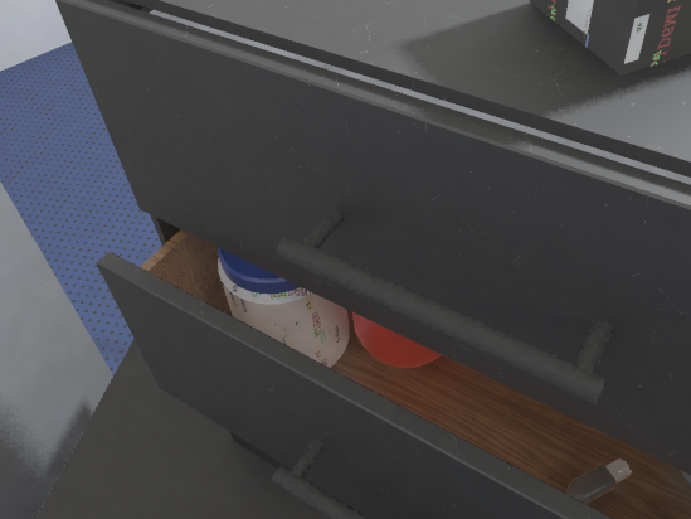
<question>Looking at this photo, would you say the plug seen at (x=598, y=481) is nearer to the camera than point (x=650, y=291)? True or false?</question>
<answer>false</answer>
<question>Guess how far point (x=271, y=330) is from the lens. Give it in cm.</question>
<answer>approx. 50.6 centimetres</answer>
<question>Depth check: which is nearer the camera, point (x=426, y=228) or point (x=249, y=446)?</question>
<answer>point (x=426, y=228)</answer>
<question>what depth is point (x=135, y=299) at
Give it in cm.</question>
<answer>approx. 46.1 centimetres</answer>
<question>how far away is point (x=269, y=53) from the plug seen at (x=598, y=481)
Give it in cm.</question>
<answer>approx. 35.4 centimetres</answer>
<question>Point (x=269, y=53) closer than 60 centimetres to the lens? True or false?</question>
<answer>true</answer>
<question>please estimate depth for point (x=413, y=284)
Give it in cm.</question>
<answer>approx. 34.7 centimetres</answer>
